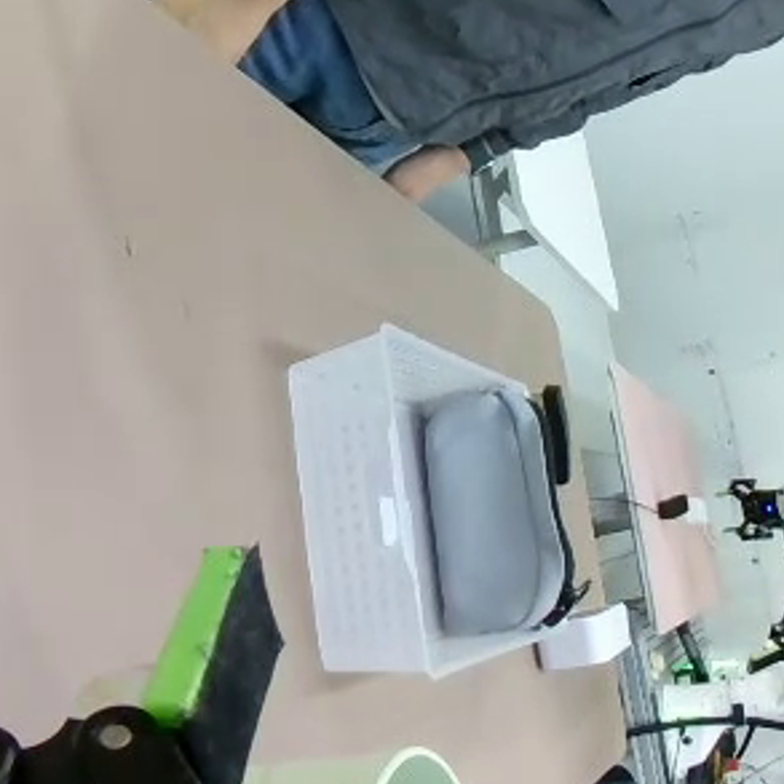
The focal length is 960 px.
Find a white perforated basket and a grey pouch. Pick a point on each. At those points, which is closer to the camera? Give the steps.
White perforated basket: pixel (359, 394), depth ≈ 57.3 cm
Grey pouch: pixel (496, 458), depth ≈ 71.9 cm
Depths: 57.3 < 71.9
Closer to the camera: white perforated basket
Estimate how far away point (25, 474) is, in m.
0.373
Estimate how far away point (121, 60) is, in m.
0.511
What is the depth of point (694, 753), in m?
2.082
